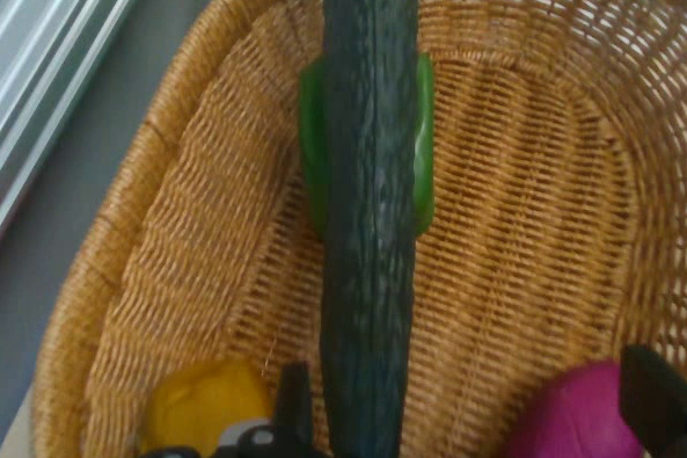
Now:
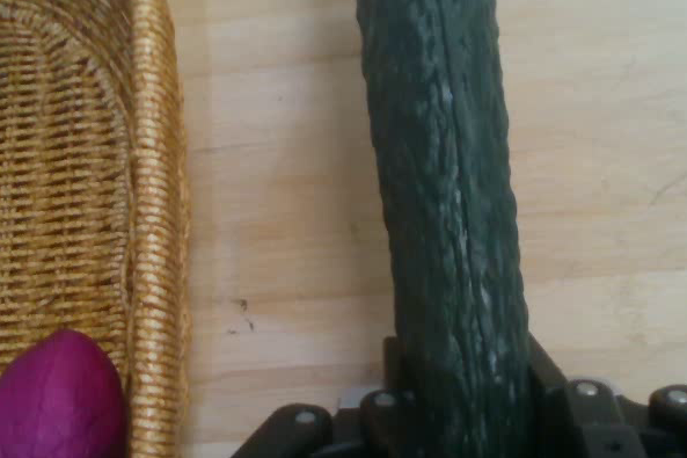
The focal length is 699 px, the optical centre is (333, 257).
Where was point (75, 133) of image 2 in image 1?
[592, 196]
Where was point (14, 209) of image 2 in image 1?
[525, 235]
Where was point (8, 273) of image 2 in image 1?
[509, 284]
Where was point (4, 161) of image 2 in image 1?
[523, 194]
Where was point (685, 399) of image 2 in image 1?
out of view
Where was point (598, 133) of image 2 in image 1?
out of view
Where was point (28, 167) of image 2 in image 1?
[545, 207]
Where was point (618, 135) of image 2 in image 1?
out of view
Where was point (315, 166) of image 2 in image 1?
out of view
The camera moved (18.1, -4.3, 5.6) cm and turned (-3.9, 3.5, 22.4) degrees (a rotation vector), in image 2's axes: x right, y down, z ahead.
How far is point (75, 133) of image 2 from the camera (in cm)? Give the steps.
In image 1: (592, 196)
Lens distortion: small
Corrected for the turn = (592, 196) rotated by (3.9, -3.5, -22.4) degrees = (497, 65)
Parallax in x = 497 - 75 = 422 px
Pixels from centre = 497 - 333 = 164 px
Depth = (focal length * move right - pixels from centre * move ahead) / parallax = (699 * 18.1 - 164 * 5.6) / 422 = (12651.9 - 918.4) / 422 = 11733.5 / 422 = 27.8 cm
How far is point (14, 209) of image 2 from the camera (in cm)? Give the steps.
In image 1: (525, 235)
Lens distortion: small
Corrected for the turn = (525, 235) rotated by (3.9, -3.5, -22.4) degrees = (450, 126)
Parallax in x = 450 - 14 = 436 px
Pixels from centre = 450 - 333 = 117 px
Depth = (focal length * move right - pixels from centre * move ahead) / parallax = (699 * 18.1 - 117 * 5.6) / 436 = (12651.9 - 655.2) / 436 = 11996.7 / 436 = 27.5 cm
